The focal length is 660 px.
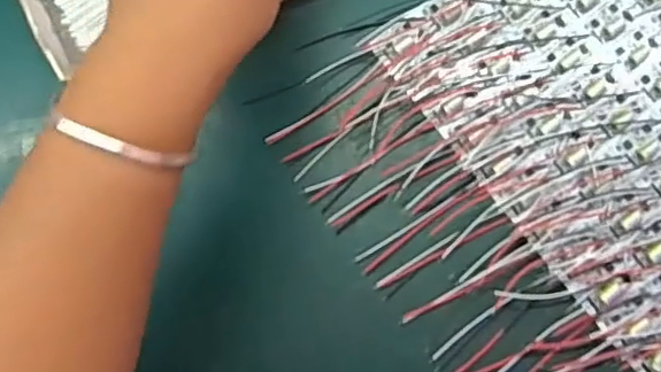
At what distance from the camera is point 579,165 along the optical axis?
348 millimetres

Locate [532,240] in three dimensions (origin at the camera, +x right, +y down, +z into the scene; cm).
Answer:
(11.2, 3.0, 35.2)

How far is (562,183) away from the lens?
35.1 centimetres

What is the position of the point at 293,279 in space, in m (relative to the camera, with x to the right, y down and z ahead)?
(-0.016, 0.050, 0.376)

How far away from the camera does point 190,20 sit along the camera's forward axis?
27.8 centimetres

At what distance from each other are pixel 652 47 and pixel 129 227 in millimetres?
290

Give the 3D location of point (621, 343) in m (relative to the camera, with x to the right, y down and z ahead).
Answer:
(0.154, 0.084, 0.335)

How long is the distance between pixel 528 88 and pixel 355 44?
104 millimetres

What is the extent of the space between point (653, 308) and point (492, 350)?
8.9 centimetres

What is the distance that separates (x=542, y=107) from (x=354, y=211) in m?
0.121

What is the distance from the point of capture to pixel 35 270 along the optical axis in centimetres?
27.0

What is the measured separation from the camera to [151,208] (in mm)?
294

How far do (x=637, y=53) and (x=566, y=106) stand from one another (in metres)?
0.054

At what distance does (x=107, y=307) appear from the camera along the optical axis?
0.288 meters

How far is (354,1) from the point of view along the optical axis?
1.275ft

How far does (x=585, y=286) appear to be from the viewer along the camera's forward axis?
0.343 meters

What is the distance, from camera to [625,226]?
1.108ft
